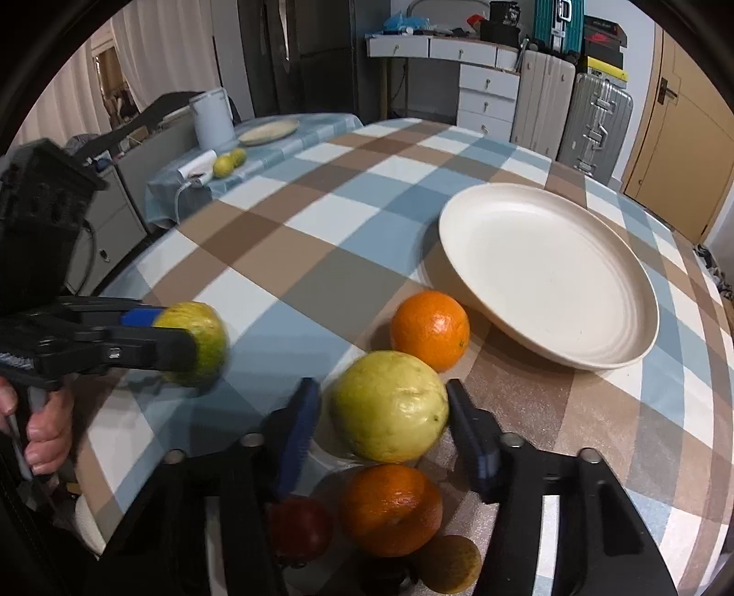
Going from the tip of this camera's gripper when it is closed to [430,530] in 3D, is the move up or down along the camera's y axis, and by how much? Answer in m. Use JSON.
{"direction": "down", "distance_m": 0.048}

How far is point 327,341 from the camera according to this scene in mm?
172

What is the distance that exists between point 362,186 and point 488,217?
0.143 meters

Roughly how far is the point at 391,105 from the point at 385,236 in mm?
2363

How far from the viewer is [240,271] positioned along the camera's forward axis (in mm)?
214

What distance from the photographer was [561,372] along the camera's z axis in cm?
15.3

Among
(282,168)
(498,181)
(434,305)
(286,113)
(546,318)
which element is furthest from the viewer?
(286,113)

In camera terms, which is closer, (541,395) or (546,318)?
(541,395)

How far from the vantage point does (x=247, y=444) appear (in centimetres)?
7.1

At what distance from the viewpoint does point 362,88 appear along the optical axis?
62.44 inches

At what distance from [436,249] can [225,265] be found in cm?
18.3

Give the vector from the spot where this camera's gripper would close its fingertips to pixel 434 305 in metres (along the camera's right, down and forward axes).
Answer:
(0.026, -0.042, 0.010)

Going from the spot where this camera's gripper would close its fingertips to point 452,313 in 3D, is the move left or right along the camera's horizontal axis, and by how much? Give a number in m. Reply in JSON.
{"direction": "right", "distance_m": 0.034}

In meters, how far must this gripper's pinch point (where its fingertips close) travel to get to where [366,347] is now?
0.045

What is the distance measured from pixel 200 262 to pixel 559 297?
1.034 ft

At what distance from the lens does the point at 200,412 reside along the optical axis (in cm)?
14.2

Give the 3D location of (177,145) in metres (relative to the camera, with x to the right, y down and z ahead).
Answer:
(-0.871, -0.740, 0.801)

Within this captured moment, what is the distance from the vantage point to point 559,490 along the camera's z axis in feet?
0.201

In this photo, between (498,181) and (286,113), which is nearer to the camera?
(498,181)

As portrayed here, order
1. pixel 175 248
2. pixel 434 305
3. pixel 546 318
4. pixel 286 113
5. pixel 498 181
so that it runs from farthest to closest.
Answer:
pixel 286 113 > pixel 498 181 > pixel 175 248 > pixel 546 318 > pixel 434 305

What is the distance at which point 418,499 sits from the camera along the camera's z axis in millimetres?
91

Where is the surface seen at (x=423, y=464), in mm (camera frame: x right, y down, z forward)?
(22, 74, 127)

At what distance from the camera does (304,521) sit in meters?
0.090

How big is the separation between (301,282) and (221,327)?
0.243ft

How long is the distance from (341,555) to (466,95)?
2.160 m

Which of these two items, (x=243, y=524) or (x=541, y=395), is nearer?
(x=243, y=524)

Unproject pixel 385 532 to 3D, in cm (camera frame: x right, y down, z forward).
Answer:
(0.2, 7.9, 8.2)
